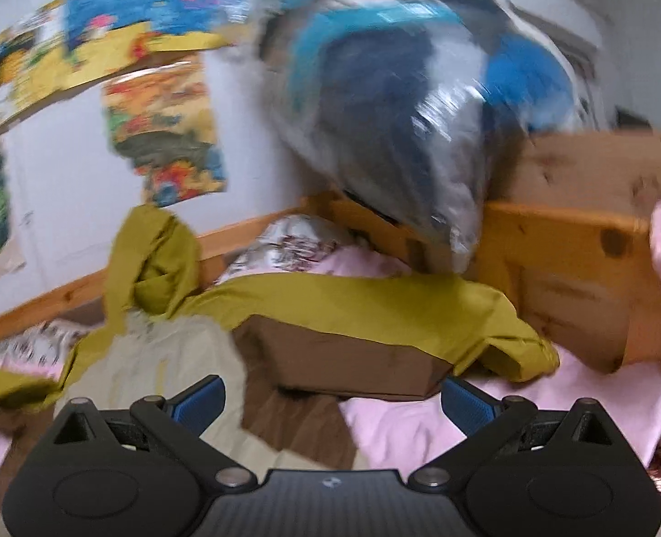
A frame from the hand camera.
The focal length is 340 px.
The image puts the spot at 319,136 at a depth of four hundred three millimetres.
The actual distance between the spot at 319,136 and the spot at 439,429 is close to three hundred forty-nine millimetres.
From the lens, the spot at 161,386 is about four hundred thirty-seven millimetres away.
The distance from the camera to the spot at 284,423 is three hundred nineteen millimetres.
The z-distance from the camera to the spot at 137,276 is five hundred eighty-eight millimetres.
